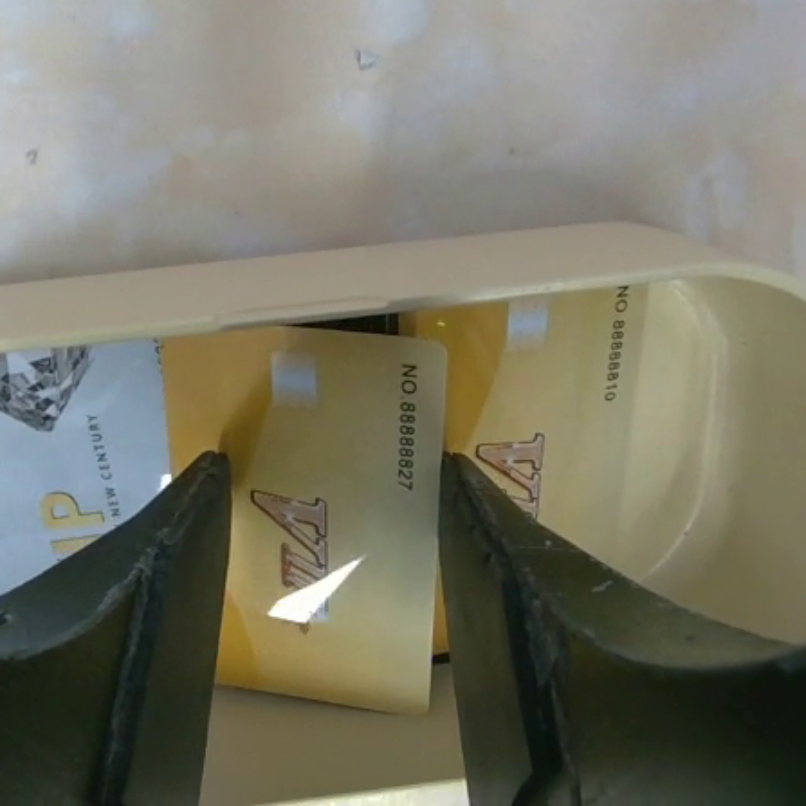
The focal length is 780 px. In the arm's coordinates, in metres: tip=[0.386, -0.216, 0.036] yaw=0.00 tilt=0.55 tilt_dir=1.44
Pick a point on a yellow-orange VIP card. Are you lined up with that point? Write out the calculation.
Yellow-orange VIP card: at (312, 401)
Where the gripper would land: (333, 474)
Offset right in the picture ≈ -0.004 m
Offset up in the picture ≈ 0.016 m
Picture right, in the arm's axes = (cos(yaw), sin(yaw)) = (cos(0.00), sin(0.00)) = (1.000, 0.000)
Picture up, in the arm's axes = (-sin(yaw), cos(yaw)) = (0.000, 1.000)
Move = offset right * picture right + offset up * picture up = -0.004 * (1.000, 0.000) + 0.016 * (0.000, 1.000) = (-0.004, 0.016) m
Goal = tip + move = (0.386, -0.216) + (-0.004, 0.016) = (0.382, -0.200) m
Distance to move = sqrt((-0.004)^2 + 0.016^2) = 0.016 m
Lined up (within 0.02 m)? 0.016 < 0.02, so yes
